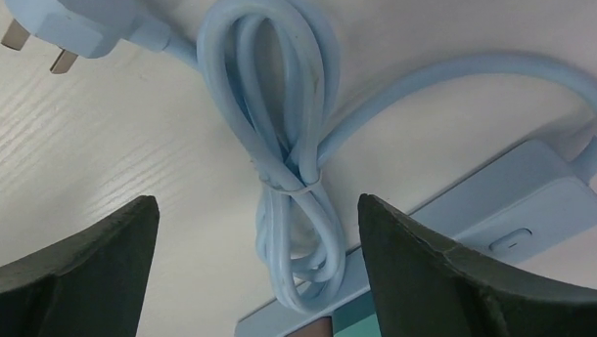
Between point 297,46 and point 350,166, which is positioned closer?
point 297,46

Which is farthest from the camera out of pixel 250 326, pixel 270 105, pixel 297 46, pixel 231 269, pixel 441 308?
pixel 250 326

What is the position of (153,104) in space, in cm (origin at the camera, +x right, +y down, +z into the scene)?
(-6.1, -2.7, 17.3)

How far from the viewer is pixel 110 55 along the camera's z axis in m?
0.16

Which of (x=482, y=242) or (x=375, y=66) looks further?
(x=482, y=242)

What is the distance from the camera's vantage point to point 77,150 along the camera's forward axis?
18.8 centimetres

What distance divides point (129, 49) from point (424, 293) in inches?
5.21

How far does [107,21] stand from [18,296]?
8.7 cm

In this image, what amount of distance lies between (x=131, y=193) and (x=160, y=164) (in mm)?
27

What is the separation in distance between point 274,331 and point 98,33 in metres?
0.21

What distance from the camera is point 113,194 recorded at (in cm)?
20.9

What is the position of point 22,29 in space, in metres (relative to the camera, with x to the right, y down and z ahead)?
(-0.101, -0.051, 0.144)

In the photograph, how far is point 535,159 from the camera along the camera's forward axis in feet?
0.63

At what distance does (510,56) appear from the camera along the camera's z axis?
16.9cm

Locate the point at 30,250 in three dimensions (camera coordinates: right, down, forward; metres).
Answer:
(-0.158, 0.049, 0.237)

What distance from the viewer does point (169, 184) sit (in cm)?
20.6

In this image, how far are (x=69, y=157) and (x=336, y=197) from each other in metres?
0.13

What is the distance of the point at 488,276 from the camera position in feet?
0.26

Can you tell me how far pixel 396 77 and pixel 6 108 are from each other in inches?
6.51

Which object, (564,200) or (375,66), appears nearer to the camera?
(375,66)

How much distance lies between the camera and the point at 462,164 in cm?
20.8

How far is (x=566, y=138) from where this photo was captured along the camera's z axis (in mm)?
201

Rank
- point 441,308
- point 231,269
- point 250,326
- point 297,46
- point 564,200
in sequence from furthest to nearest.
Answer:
point 250,326
point 231,269
point 564,200
point 297,46
point 441,308
